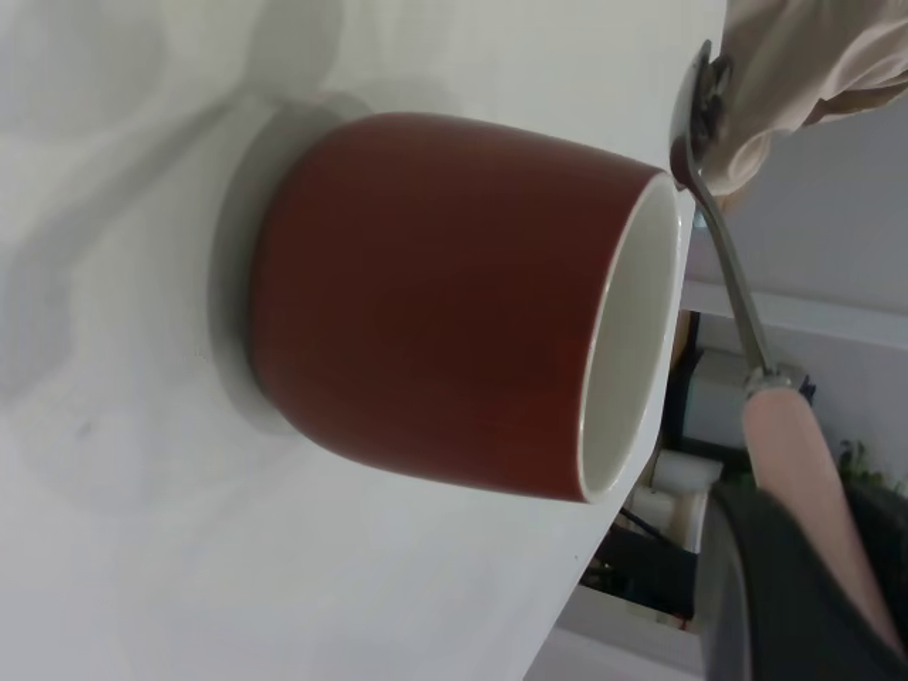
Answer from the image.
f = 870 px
Find the depth of the red cup.

185 mm.

At what distance from the camera does the handle located at (786, 446) appear?

That's 119 mm.

What's the grasp width for the red cup?

Around 117 mm, I'd say.

Kindly provide the distance between the handle located at (786, 446) and the red cup located at (461, 311).

Approximately 82 mm.

